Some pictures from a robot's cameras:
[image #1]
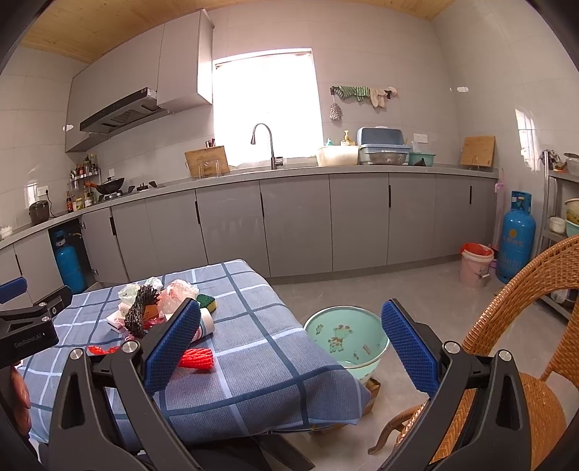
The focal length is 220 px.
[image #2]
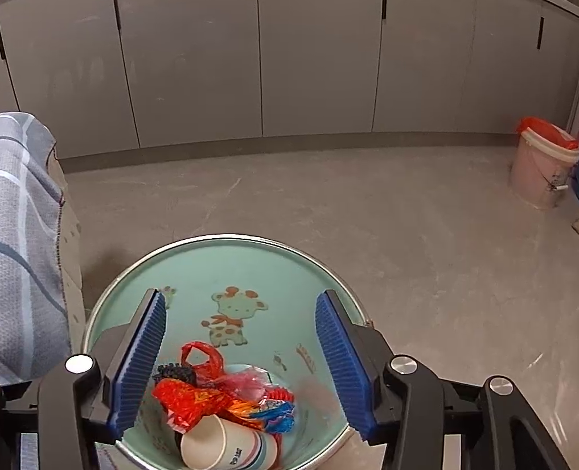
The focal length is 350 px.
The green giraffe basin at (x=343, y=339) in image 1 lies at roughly 63 cm from the camera.
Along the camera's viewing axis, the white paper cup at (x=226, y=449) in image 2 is 29 cm out.
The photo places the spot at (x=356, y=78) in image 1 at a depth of 159 cm.
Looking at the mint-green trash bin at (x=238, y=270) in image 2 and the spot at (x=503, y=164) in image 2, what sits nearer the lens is the mint-green trash bin at (x=238, y=270) in image 2.
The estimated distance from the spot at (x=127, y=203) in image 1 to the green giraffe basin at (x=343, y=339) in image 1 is 165 cm.
